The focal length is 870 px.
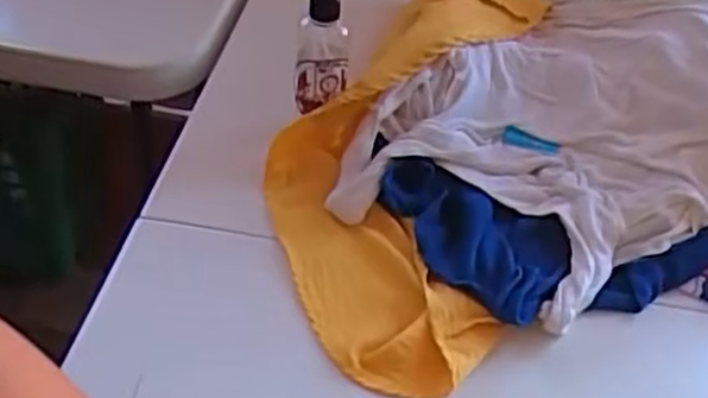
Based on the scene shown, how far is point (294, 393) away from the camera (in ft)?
2.12

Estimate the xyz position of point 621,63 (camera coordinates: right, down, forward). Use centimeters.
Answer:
(25.4, -12.8, 80.0)

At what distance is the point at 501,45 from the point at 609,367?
0.33m

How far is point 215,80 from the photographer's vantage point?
0.98 metres

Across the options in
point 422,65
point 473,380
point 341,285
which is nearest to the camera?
point 473,380

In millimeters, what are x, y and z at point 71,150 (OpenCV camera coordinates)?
(-465, -82, 1481)

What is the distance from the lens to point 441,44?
2.557 feet

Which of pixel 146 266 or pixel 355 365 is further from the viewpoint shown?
pixel 146 266

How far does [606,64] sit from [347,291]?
0.34m

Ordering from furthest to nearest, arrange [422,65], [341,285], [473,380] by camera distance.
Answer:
1. [422,65]
2. [341,285]
3. [473,380]

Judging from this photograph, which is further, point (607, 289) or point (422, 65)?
point (422, 65)

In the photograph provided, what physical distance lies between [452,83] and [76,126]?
2.867 feet

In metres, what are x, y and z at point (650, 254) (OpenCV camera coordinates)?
(0.247, 0.047, 0.709)

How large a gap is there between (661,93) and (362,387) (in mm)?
378

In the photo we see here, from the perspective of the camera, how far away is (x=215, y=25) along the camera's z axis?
1.24 metres

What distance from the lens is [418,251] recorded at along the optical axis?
719mm

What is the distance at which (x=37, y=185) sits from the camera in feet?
4.92

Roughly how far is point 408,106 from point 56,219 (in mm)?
917

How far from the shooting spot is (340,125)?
783mm

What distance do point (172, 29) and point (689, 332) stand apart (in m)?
0.89

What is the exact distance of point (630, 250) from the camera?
71.1 centimetres

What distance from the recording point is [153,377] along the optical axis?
682 millimetres

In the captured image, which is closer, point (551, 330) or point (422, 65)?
point (551, 330)
